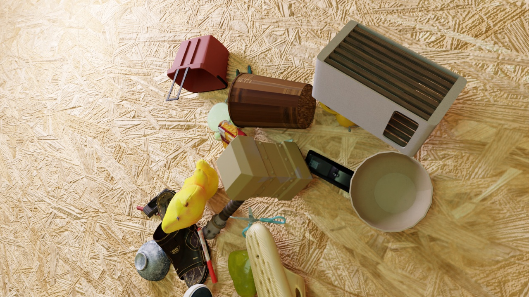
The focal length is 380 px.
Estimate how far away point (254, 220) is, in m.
0.85
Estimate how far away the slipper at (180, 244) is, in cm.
97.6
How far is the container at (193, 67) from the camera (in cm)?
102.1
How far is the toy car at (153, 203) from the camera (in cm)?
106.1
